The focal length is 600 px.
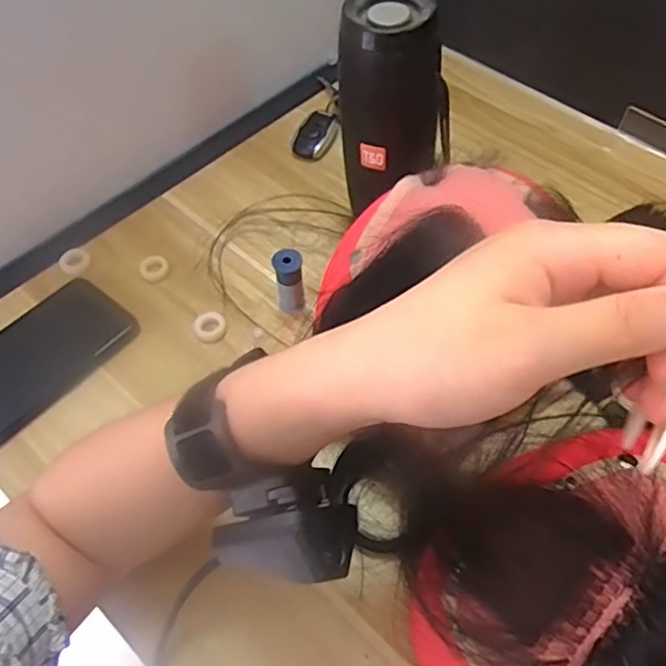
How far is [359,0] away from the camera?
387 millimetres

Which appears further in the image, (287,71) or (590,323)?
(287,71)

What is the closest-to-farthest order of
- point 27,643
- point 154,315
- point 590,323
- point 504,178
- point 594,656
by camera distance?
point 590,323 → point 594,656 → point 27,643 → point 504,178 → point 154,315

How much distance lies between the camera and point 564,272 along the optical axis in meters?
0.181

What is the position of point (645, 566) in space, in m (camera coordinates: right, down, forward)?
(0.130, 0.097, 0.240)

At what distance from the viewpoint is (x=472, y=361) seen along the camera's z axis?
17.1cm

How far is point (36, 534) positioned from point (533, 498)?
9.88 inches

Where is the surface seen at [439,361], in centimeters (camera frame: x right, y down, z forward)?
(3.2, 0.8, 17.7)

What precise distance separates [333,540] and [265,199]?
374mm

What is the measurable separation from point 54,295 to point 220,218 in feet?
0.491

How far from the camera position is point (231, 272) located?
498 mm

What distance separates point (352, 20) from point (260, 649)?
1.256 ft

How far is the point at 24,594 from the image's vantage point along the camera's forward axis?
26.5 cm

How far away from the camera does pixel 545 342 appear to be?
0.543 ft

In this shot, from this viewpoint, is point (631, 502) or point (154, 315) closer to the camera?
point (631, 502)

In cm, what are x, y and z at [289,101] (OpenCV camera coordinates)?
(-4.5, -23.9, 62.7)

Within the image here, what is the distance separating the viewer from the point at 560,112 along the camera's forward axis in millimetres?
611

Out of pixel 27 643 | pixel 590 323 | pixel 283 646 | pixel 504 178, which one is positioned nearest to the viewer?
pixel 590 323

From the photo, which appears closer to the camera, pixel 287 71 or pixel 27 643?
pixel 27 643

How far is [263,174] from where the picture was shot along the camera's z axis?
1.870ft

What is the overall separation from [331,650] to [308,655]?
0.044 ft

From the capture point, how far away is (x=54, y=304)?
478 mm

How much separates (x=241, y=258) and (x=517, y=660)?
1.204 ft
